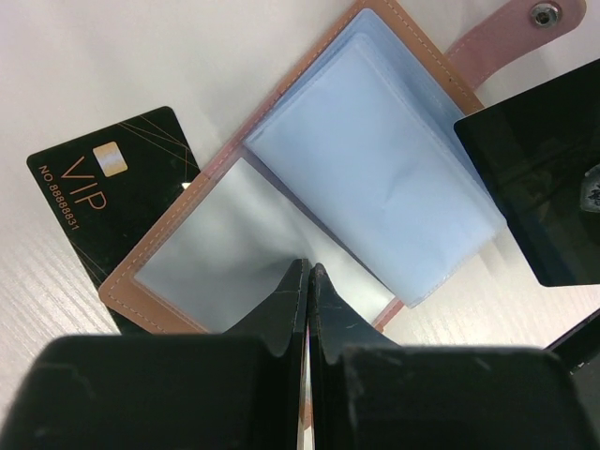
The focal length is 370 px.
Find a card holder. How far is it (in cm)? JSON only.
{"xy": [134, 291], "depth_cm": 13.7}
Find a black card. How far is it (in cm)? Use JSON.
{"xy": [532, 145], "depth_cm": 12.6}
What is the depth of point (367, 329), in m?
0.082
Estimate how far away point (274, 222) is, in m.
0.146
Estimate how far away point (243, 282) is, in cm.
14.6
